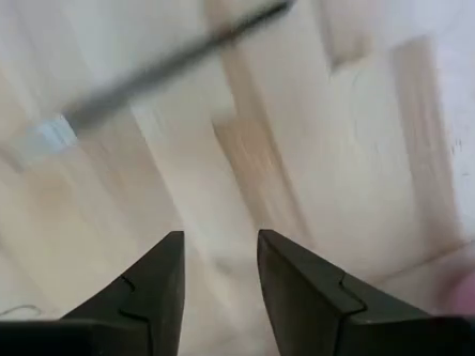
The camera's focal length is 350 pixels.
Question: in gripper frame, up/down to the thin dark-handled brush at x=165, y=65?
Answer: 53 mm up

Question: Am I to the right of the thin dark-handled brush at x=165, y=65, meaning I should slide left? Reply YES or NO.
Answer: YES

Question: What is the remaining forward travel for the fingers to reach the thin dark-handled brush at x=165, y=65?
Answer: about 62 mm

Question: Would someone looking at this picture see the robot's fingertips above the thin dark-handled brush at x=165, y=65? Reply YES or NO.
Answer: NO

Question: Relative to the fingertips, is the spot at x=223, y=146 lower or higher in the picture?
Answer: higher

